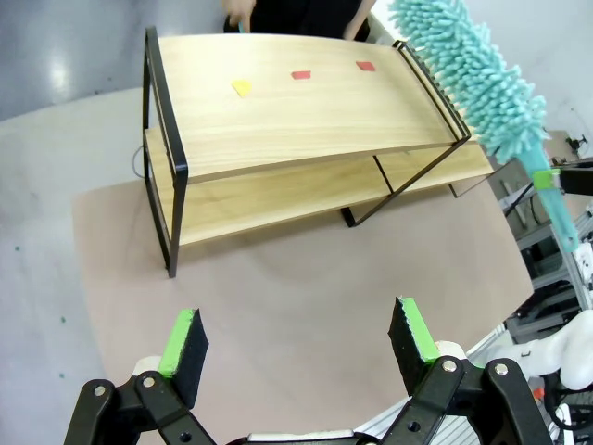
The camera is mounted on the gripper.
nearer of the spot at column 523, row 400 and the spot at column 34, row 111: spot at column 523, row 400
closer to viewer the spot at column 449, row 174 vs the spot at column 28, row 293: spot at column 449, row 174
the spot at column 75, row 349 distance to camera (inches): 42.6
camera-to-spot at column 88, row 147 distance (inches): 54.4
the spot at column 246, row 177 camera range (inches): 20.3
